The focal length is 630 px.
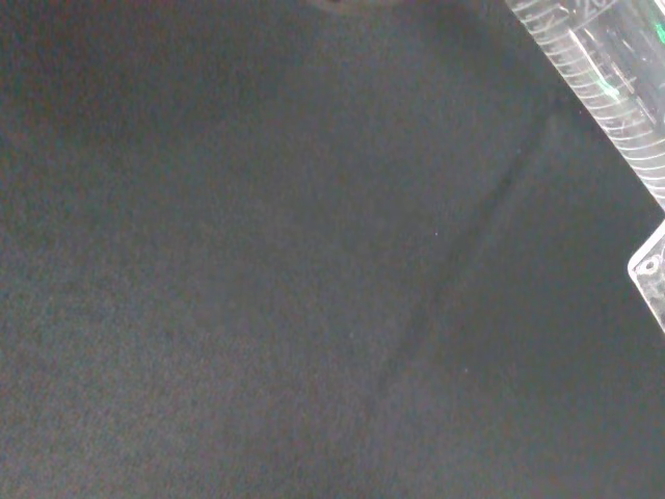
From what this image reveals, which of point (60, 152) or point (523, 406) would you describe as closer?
point (60, 152)

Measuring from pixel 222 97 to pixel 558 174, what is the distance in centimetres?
18.0

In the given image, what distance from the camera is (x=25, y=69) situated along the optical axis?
0.761ft

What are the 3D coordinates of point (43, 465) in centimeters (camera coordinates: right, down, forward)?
(-11.8, 8.7, 25.8)

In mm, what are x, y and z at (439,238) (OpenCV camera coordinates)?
(51, -6, 313)

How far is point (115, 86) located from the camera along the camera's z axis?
0.803 feet

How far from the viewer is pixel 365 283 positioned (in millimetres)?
302

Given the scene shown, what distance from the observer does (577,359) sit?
0.363 metres

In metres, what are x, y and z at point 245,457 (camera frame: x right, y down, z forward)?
(-0.041, 0.095, 0.293)

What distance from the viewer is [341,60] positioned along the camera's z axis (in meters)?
0.278

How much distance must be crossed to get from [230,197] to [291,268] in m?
0.043

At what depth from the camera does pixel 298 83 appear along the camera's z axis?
0.894 feet

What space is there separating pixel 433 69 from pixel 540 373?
0.177 metres

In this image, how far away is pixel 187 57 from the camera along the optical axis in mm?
253

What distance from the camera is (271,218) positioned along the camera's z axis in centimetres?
27.8

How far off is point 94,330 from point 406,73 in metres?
0.175

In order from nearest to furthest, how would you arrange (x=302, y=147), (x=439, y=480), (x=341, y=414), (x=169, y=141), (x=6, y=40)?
(x=6, y=40), (x=169, y=141), (x=302, y=147), (x=341, y=414), (x=439, y=480)

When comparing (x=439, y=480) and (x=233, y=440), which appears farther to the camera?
(x=439, y=480)

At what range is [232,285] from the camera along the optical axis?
0.906ft

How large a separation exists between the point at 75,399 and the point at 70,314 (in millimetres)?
36

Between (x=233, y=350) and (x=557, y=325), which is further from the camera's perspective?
(x=557, y=325)

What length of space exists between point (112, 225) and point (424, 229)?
5.64 inches

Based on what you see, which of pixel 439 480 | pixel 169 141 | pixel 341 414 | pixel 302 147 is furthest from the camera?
pixel 439 480
